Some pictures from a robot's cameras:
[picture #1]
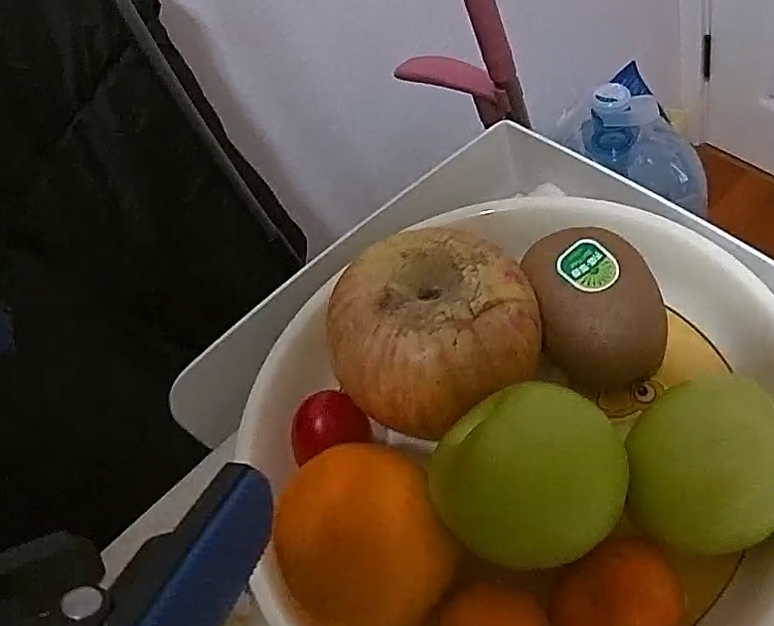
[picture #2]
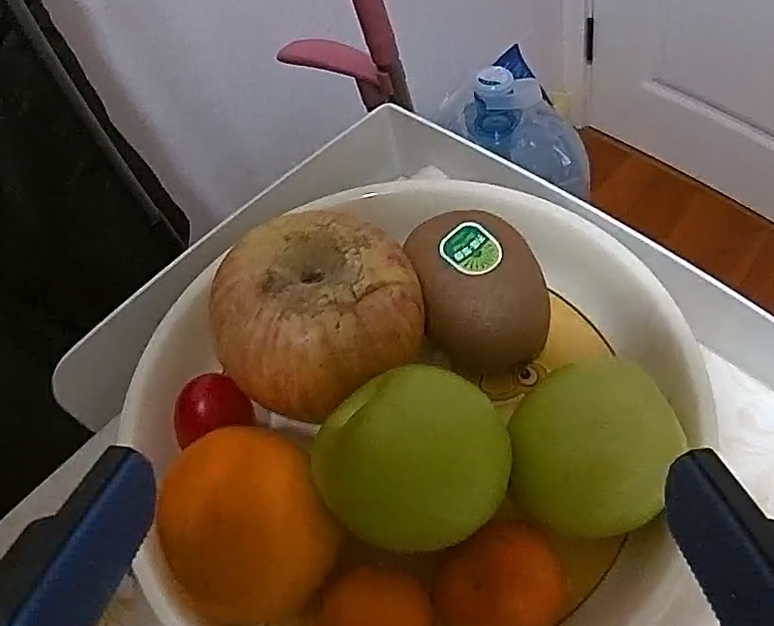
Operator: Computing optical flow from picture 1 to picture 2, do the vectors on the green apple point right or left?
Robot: left
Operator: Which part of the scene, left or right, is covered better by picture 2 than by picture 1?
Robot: right
